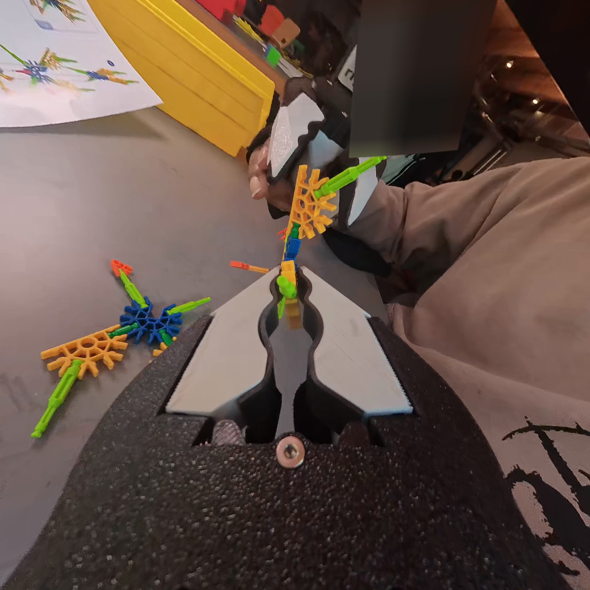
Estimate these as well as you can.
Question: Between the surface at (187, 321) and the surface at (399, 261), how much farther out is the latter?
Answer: 0.264 metres.

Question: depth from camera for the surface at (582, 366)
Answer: 0.207 metres.

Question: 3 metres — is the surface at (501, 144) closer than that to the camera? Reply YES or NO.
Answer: NO.

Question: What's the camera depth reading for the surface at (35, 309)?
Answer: 0.144 metres.

